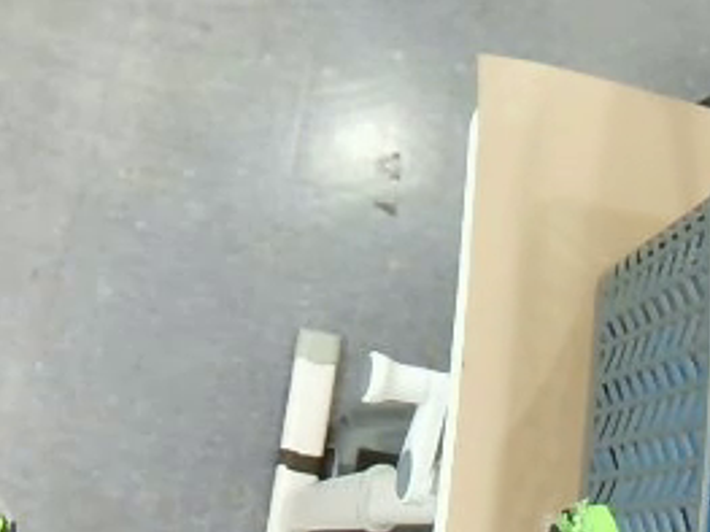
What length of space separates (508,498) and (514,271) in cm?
12.1

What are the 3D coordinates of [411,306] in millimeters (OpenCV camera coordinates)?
(84, 59, 1432)

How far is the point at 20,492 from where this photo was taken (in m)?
1.224

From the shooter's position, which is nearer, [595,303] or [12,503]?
[595,303]

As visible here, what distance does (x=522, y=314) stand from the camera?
20.61 inches

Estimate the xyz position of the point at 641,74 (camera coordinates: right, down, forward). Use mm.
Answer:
(508, -330, 1658)

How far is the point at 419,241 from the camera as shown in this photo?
1462mm

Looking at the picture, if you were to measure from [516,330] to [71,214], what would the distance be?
0.953m

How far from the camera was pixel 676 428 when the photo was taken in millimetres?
420

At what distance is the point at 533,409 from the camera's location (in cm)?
51.2

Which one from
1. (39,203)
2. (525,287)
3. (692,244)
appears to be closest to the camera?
(692,244)

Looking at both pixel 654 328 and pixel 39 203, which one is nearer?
pixel 654 328

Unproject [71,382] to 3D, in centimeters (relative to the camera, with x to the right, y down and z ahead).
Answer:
(-37.9, 15.9, 127.9)

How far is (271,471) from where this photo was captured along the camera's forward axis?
131.7 centimetres

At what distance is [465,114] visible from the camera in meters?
1.541

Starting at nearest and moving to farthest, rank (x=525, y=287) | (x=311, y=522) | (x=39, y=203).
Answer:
(x=525, y=287) → (x=311, y=522) → (x=39, y=203)

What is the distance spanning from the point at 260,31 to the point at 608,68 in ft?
1.996

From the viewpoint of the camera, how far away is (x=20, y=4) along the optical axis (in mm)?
1393

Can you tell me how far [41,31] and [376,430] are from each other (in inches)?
30.06

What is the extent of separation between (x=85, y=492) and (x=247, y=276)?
1.234 feet

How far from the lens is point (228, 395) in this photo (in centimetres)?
133.0

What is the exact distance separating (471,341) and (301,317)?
884mm
